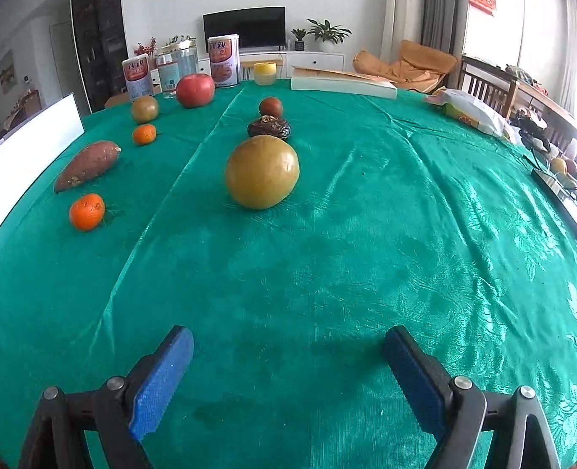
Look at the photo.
Input: Give the 3D distance separating the sweet potato located at <87, 165> and the large yellow-green fruit located at <262, 171>. Give it in inches.
Output: 8.5 in.
Input: Which of the surface at <110, 389> and the red apple located at <195, 90> is at the front, depth-wise?
Output: The surface at <110, 389>.
Input: From this vantage point, how far off is the dark wrinkled fruit located at <269, 128>? Give it in inches.
Output: 9.7 in.
Input: Estimate how far from the lens the sweet potato located at <87, 165> is. Give it in inches.
Output: 8.4 in.
Input: Could you estimate how far the flat book located at <342, 83> is from the camera? Give it in inches.
Output: 16.7 in.
Input: What is the distance between the camera and the yellow cup located at <264, 72>? Give it in inches.
Output: 18.0 in.
Input: Need the closer of the plastic bag located at <468, 109> and the large yellow-green fruit located at <262, 171> to the camera.
Output: The large yellow-green fruit.
Input: The green tablecloth located at <367, 263> is how far from the camera? Give it in inches.
Output: 5.7 in.
